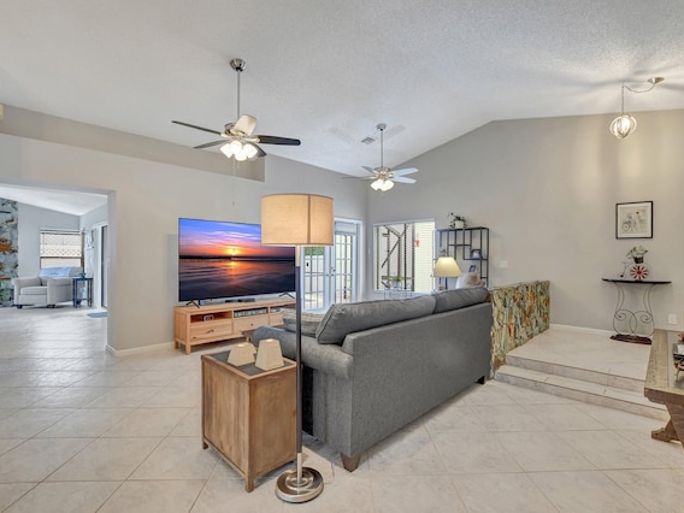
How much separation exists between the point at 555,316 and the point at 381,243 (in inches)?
139

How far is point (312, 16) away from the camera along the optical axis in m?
2.97

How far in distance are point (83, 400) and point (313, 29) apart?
3.86 metres

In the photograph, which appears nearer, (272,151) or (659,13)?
(659,13)

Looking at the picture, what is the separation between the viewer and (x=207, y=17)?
2.82 meters

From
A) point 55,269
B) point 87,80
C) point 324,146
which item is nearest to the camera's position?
point 87,80

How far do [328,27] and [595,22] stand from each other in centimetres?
233

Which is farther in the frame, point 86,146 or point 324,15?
point 86,146

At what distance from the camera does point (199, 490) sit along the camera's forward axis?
1.88 m

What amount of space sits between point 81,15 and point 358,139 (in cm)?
358

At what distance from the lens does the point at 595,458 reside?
2.12m

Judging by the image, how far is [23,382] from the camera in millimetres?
3498

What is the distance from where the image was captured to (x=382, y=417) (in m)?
2.18

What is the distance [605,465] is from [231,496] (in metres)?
2.20

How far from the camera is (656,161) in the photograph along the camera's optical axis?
173 inches

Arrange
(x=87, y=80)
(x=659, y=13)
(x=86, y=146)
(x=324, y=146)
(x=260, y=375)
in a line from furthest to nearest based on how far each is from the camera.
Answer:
1. (x=324, y=146)
2. (x=86, y=146)
3. (x=87, y=80)
4. (x=659, y=13)
5. (x=260, y=375)

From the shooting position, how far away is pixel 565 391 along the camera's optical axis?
3081mm

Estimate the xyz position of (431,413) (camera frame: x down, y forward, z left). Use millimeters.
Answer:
(1278, 2762, -733)

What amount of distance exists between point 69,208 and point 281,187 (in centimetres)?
709

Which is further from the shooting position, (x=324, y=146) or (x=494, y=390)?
(x=324, y=146)

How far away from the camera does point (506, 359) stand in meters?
3.69

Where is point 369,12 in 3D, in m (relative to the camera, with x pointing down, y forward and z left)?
(-2.15, 3.01, -0.24)

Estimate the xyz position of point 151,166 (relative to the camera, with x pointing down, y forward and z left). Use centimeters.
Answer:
(-117, 455, 247)
